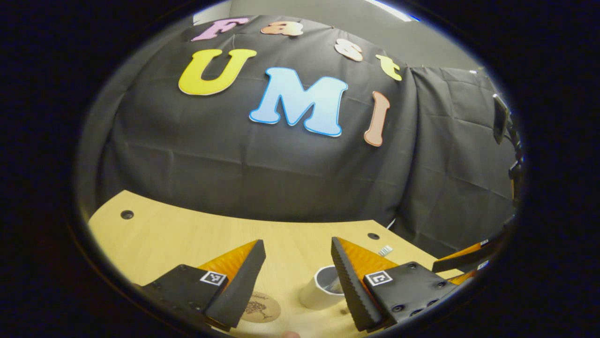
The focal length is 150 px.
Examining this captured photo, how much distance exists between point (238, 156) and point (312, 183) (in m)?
0.369

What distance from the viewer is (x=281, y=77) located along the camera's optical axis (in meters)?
0.586

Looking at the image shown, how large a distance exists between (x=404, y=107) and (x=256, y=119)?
98.0 cm

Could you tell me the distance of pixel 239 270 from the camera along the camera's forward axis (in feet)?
0.251

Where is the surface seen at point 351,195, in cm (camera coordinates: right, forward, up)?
(27.8, 77.6, -13.4)

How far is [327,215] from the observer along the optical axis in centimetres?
76.7

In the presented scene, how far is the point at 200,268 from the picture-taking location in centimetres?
6.6

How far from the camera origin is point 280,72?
57.7 centimetres

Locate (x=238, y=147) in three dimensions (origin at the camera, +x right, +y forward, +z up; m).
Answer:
(-0.264, 0.598, 0.129)

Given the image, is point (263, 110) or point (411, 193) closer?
point (263, 110)

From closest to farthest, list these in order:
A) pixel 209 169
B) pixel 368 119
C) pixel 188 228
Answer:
1. pixel 188 228
2. pixel 209 169
3. pixel 368 119

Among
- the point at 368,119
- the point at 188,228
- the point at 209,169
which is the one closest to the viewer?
the point at 188,228

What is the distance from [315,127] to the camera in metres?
0.668

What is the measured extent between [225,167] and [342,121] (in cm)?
60.6

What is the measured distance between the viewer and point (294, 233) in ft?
1.651

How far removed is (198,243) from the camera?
0.977 feet

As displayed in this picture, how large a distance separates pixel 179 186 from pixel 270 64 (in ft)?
2.630

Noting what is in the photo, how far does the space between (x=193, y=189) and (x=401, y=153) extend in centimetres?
118.8

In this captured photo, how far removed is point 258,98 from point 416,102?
1.139 m

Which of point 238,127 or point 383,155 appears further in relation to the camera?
point 383,155

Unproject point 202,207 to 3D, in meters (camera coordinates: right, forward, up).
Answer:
(-0.456, 0.581, -0.178)

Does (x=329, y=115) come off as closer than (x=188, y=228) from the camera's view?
No

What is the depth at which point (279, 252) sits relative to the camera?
376 millimetres
